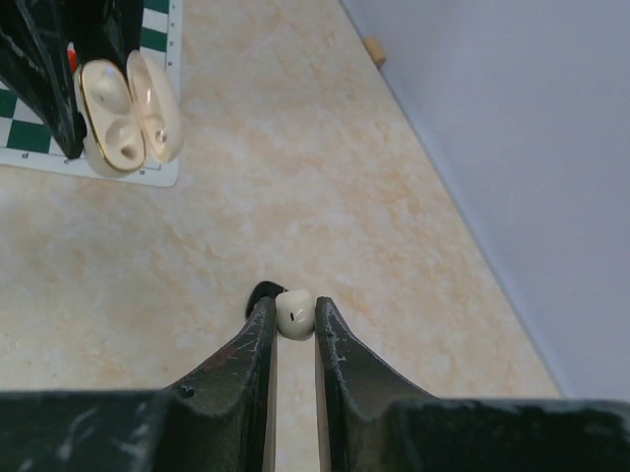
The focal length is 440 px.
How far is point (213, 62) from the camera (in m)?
0.604
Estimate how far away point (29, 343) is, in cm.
37.5
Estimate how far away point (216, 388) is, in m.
0.075
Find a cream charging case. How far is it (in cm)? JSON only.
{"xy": [132, 119], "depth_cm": 20.8}
